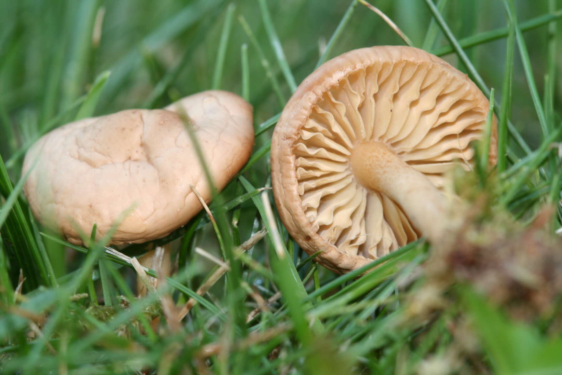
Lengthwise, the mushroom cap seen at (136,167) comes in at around 3.7 cm.
